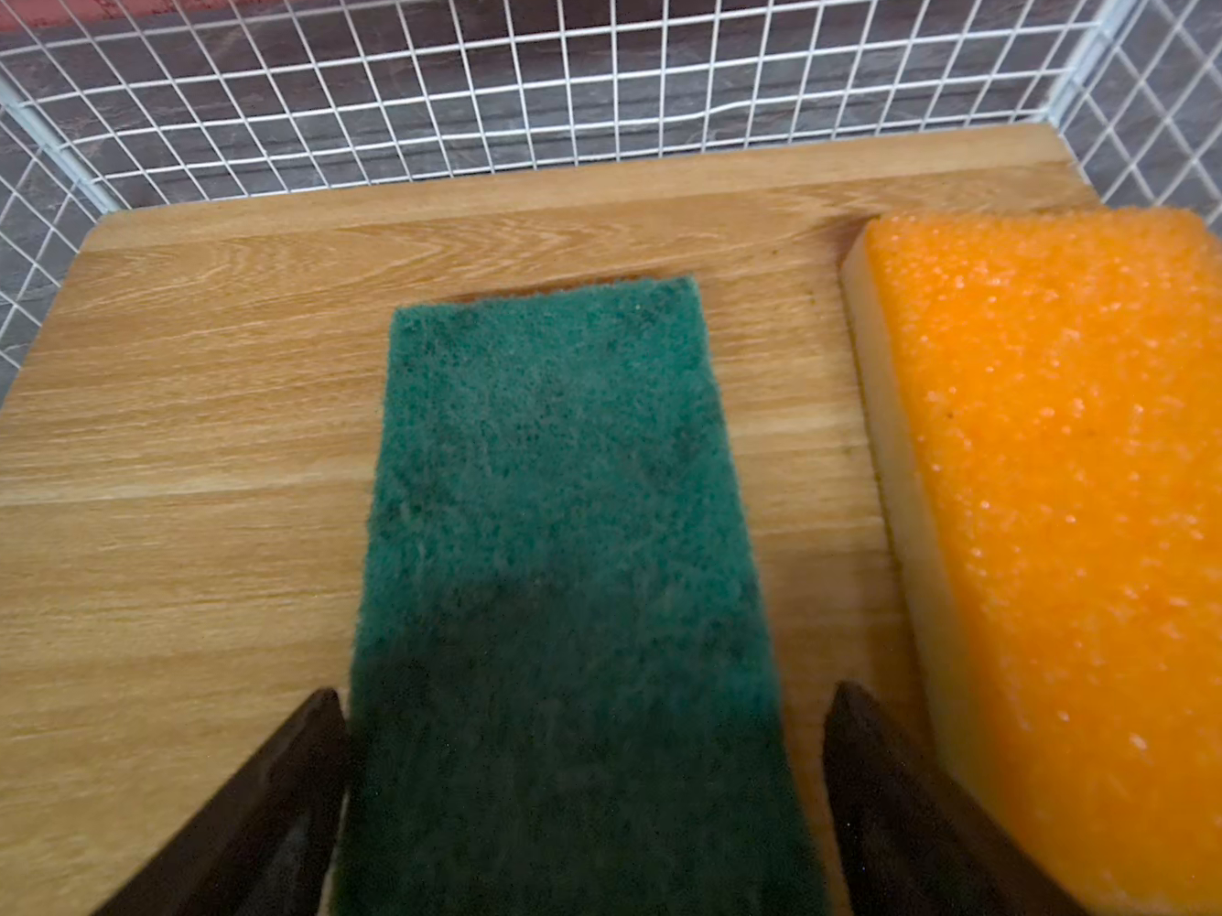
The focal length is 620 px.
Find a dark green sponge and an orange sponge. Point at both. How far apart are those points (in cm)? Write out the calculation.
Dark green sponge: pixel (571, 791), depth ~ 9.0 cm
Orange sponge: pixel (1194, 665), depth ~ 9.2 cm
Gap in the image plane ~ 9.5 cm
Depth gap = 9.2 - 9.0 = 0.2 cm
Distance = sqrt(gap in the image plane**2 + depth gap**2) = sqrt(9.5**2 + 0.2**2) = 9.5 cm
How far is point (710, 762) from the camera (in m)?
0.090
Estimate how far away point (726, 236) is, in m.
0.166
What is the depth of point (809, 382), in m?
0.143
